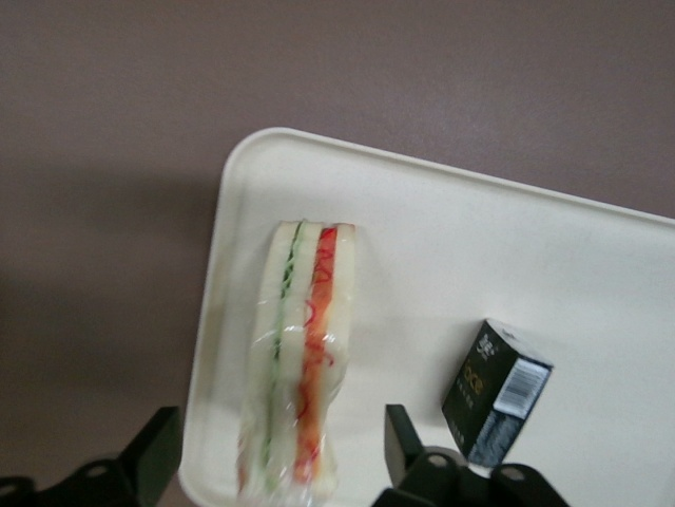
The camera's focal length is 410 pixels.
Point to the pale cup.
I can't tell, because I don't see any pale cup.

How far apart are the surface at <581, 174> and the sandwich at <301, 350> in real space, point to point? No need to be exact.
21cm

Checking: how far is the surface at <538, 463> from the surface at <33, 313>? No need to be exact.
The distance is about 37cm.

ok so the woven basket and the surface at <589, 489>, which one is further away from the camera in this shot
I can't find the woven basket in this picture.

